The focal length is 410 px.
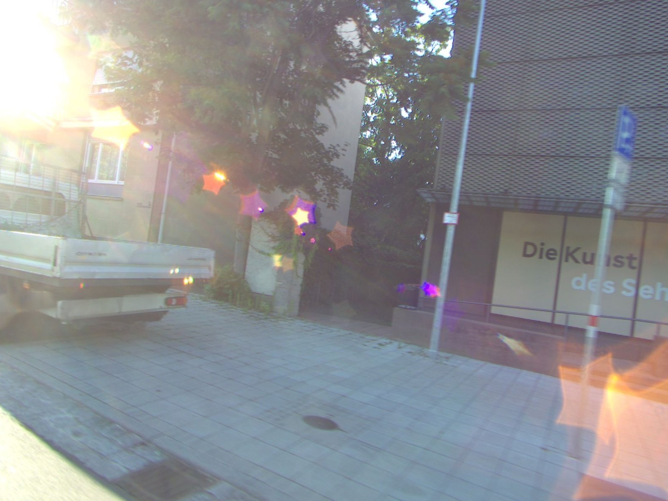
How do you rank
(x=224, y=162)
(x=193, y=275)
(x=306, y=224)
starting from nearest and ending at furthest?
(x=193, y=275)
(x=224, y=162)
(x=306, y=224)

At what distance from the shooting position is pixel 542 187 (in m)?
9.35

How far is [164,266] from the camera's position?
5.37 metres

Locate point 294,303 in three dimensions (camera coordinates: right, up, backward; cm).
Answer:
(-95, -123, -990)

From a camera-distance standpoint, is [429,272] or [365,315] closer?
[429,272]

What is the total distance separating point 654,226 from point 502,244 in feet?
10.5

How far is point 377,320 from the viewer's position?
1143cm

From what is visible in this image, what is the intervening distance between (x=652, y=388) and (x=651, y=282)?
357cm

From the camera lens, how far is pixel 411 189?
25730 millimetres

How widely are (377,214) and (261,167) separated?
51.6 feet

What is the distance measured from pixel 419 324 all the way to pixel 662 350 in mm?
4066

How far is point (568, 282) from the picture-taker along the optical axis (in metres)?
9.66

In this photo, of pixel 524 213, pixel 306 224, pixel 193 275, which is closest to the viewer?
pixel 193 275

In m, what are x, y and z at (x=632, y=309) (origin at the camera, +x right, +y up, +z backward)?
(6.75, -1.29, -9.06)

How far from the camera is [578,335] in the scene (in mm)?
8795

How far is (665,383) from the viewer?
6.34 metres

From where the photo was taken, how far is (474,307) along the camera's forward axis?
1031 cm

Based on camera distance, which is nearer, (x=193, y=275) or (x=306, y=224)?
(x=193, y=275)

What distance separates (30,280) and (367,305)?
37.3 ft

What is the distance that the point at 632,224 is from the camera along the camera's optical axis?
9132 millimetres

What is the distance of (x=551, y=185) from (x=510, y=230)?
1.46 m

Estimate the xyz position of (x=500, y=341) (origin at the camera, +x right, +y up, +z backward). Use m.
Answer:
(3.00, -1.57, -7.30)

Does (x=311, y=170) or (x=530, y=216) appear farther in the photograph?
(x=311, y=170)
